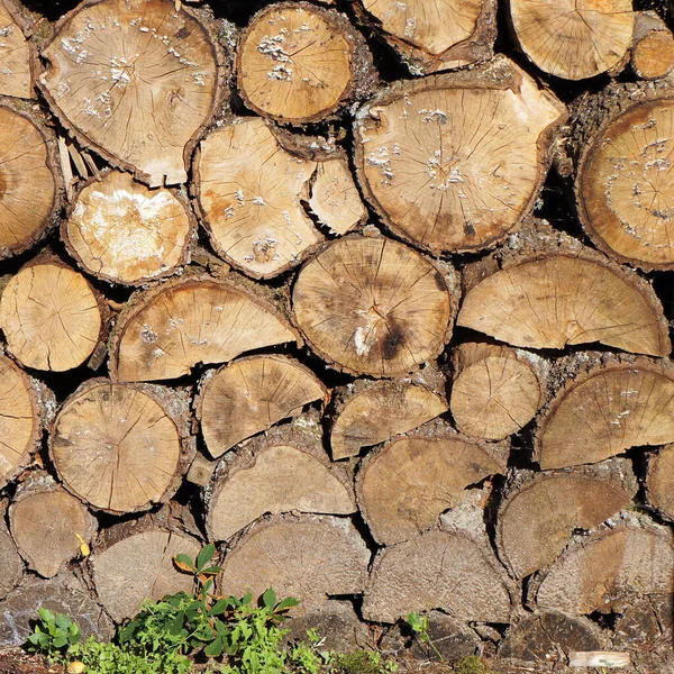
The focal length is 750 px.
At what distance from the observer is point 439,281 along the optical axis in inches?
114

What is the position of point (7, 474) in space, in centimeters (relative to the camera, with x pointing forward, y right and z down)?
(333, -146, 61)

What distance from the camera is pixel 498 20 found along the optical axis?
276 cm

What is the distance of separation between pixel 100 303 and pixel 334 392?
3.38 ft

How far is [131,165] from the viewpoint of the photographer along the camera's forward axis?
2.85m

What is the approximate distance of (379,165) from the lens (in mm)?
2773

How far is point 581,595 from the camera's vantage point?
3.42 metres

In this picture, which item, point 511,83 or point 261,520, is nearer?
point 511,83

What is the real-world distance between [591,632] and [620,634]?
15cm

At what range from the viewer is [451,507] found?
3.33 metres

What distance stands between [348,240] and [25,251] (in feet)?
4.33

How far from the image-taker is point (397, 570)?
3.41 m

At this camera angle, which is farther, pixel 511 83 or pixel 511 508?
pixel 511 508

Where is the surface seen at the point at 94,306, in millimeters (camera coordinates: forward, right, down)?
(3016, -971, -124)

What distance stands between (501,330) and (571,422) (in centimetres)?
52

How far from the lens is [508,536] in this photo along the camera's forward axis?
333 cm

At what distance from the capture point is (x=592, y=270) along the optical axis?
2848mm

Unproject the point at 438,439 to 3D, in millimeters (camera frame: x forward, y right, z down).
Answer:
(3188, 431, 436)

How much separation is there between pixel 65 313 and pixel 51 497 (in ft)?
2.95

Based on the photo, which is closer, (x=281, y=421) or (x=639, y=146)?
(x=639, y=146)

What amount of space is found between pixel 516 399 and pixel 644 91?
1257 millimetres
